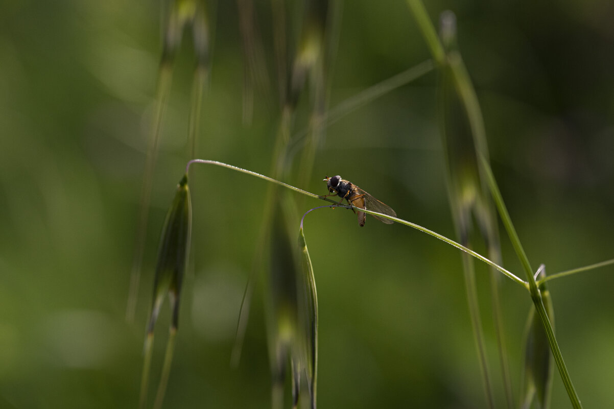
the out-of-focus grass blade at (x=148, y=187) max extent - 3.3 cm.
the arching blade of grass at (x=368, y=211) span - 3.5 cm.
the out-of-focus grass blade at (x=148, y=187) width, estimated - 0.1 cm.
